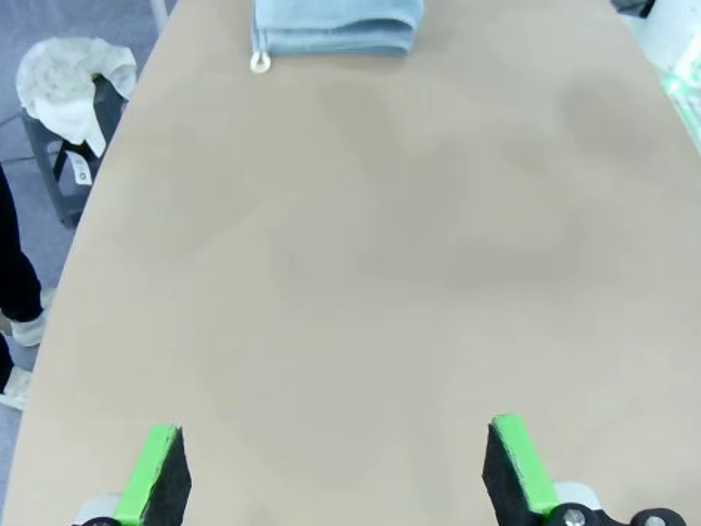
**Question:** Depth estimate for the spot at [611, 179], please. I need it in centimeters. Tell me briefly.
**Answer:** About 45.5 centimeters from the camera.

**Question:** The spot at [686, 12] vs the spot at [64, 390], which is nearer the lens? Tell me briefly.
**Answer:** The spot at [64, 390] is closest.

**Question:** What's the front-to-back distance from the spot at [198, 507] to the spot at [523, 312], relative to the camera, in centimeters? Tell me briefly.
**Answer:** Looks like 7.9 centimeters.

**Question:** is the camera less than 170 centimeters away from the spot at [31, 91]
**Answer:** Yep.

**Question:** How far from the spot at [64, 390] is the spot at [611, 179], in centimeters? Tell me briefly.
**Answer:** Straight line: 48.9 centimeters.

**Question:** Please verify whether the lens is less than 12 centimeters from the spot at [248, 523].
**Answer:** Nope.

